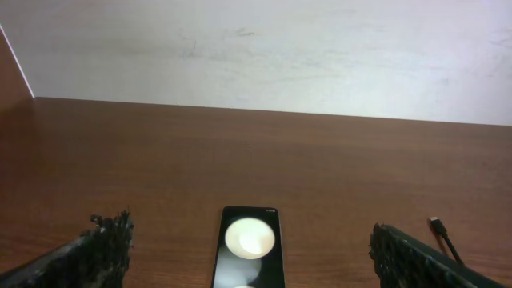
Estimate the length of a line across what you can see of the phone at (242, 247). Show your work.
Actual size ≈ 7.2 cm
Edge pixels: (217, 247), (281, 247)
Size in the image = 281 - 217 = 64 px
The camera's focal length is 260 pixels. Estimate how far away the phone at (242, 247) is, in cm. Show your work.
Depth = focal length * actual size / size in the image = 260 * 7.2 / 64 = 29.2 cm
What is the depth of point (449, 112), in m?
0.61
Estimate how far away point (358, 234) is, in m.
0.32
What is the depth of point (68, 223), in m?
0.31
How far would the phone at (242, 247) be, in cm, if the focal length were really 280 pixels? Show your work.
Depth = focal length * actual size / size in the image = 280 * 7.2 / 64 = 31.5 cm
